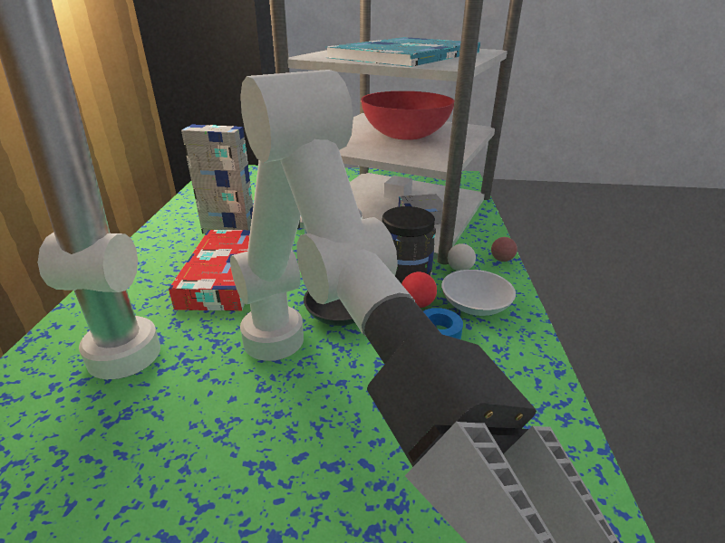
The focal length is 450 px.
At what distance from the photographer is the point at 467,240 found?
0.794 meters

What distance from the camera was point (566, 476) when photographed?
237 mm

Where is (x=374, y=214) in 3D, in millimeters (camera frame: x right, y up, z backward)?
(23, 109, -857)

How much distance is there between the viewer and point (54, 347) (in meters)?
0.550

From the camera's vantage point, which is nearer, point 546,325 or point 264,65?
point 546,325

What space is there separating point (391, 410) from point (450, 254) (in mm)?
470

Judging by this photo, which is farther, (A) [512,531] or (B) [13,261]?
(B) [13,261]

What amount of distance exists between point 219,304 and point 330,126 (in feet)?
1.230

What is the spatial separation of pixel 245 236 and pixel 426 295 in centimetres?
31.3

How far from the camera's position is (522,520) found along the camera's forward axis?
18.1 cm

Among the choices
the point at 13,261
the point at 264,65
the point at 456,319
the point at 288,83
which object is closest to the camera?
the point at 288,83

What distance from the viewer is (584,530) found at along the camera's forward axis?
0.225 m

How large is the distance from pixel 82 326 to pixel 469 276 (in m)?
0.526

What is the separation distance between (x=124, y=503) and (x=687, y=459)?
5.765ft

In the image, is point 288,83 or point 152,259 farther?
point 152,259

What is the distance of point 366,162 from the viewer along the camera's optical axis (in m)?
0.708

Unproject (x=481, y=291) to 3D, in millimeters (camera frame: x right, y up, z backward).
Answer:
(171, -29, -649)

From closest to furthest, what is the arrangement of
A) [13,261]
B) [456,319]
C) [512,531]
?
[512,531] → [456,319] → [13,261]

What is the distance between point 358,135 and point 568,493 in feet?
2.306

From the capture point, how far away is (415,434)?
0.758ft

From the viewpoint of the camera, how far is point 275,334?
519 millimetres

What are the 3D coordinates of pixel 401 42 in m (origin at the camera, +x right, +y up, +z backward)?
(0.065, 0.385, -0.759)

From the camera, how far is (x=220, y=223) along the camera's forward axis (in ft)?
2.593
